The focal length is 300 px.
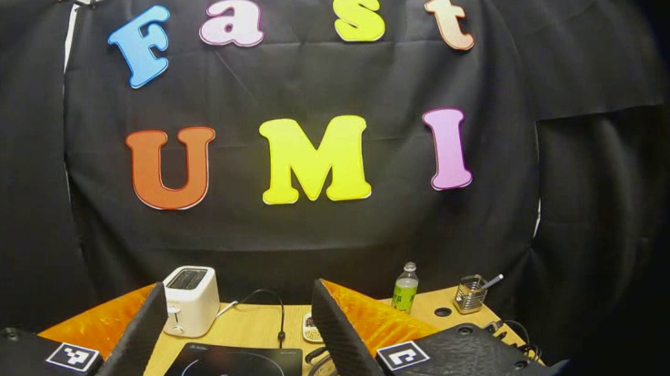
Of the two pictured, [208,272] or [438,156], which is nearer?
[208,272]

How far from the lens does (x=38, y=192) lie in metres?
0.57

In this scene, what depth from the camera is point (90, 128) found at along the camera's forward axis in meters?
0.73

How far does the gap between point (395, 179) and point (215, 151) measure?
1.863 ft

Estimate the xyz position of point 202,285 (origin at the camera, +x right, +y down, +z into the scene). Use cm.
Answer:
(-30.4, 28.2, 62.2)

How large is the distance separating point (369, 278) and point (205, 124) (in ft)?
2.55

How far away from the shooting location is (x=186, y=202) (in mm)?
818

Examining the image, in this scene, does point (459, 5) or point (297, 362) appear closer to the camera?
point (297, 362)

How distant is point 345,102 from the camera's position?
876 mm

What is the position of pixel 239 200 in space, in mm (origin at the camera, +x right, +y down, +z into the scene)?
(-286, 45, 845)

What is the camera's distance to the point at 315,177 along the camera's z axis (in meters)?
0.88

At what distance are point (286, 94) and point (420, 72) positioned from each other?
0.47 m

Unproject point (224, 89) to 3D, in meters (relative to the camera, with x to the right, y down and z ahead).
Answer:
(-0.333, -0.351, 0.808)

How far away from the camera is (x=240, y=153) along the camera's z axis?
0.83 meters

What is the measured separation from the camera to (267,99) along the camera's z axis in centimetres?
83.5

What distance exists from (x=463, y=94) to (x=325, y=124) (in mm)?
524

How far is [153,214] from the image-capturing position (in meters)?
0.80

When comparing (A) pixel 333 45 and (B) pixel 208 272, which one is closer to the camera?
(B) pixel 208 272

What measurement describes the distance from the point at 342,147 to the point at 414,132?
0.25 m

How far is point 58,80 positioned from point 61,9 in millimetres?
413

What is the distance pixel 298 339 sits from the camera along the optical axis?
0.64 meters
